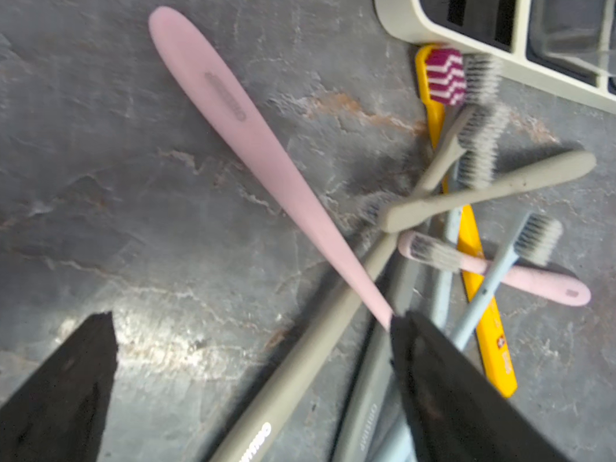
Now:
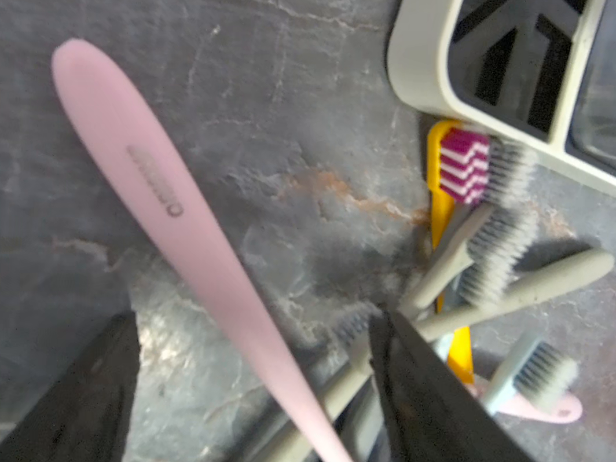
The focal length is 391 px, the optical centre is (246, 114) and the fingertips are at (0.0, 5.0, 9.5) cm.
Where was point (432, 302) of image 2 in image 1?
[437, 185]
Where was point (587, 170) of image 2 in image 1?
[551, 75]
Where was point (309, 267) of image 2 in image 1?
[338, 170]
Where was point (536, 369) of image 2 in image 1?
[530, 233]
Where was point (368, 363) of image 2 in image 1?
[392, 231]
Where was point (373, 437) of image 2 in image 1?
[407, 301]
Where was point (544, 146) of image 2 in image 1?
[508, 56]
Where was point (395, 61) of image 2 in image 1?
[380, 4]
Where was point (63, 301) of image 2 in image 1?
[169, 196]
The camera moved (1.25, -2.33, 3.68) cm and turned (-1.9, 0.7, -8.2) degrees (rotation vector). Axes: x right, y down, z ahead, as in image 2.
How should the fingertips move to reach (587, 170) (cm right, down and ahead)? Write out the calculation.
Match in image 1: (551, 75)
Lens distortion: small, but non-square pixels can throw off triangulation
Estimated depth ≈ 15.0 cm
Right of the camera = (x - centre x) × depth / focal length = (587 - 246) × 15.0 / 391 = 13.1 cm
Down from the camera = (y - centre y) × depth / focal length = (170 - 114) × 15.0 / 391 = 2.1 cm
Offset = (right, down, depth) - fingertips = (13.1, 2.1, 15.0) - (0.0, 5.0, 9.5) = (13.1, -2.9, 5.5) cm
Between the fingers? no
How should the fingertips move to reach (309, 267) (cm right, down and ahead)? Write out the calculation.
Match in image 1: (338, 170)
Lens distortion: small
With the camera's turn undone = (338, 170) rotated by (1.9, -0.7, 8.2) degrees = (325, 169)
Parallax in y = 169 - 267 = -98 px
Pixels from centre = 169 - 114 = 55 px
Depth = (focal length × move down - pixels from centre × move ahead) / parallax = (391 × (-2.33) - 55 × 3.68) / (-98) = (-911.03 - 202.4) / (-98) = -1113.43 / (-98) = 11.4 cm
Right of the camera ≈ 1.8 cm
Down from the camera ≈ 4.1 cm
Offset = (right, down, depth) - fingertips = (1.8, 4.1, 11.4) - (0.0, 5.0, 9.5) = (1.8, -0.9, 1.9) cm
Between the fingers? no
